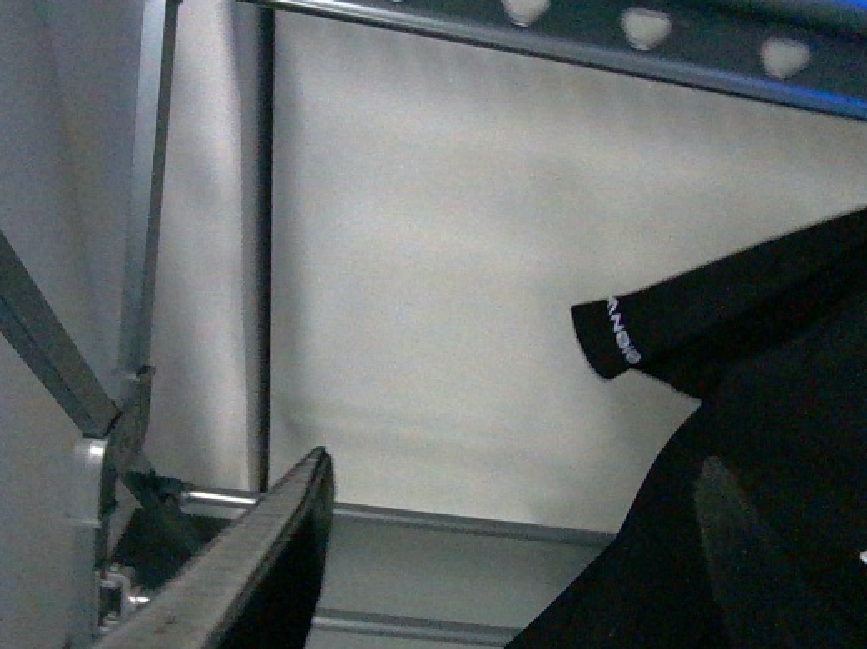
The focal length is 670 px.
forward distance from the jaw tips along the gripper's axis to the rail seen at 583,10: 21.8 cm.
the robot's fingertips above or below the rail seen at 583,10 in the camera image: Below.
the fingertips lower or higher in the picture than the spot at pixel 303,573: Higher.
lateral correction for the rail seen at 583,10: Right.
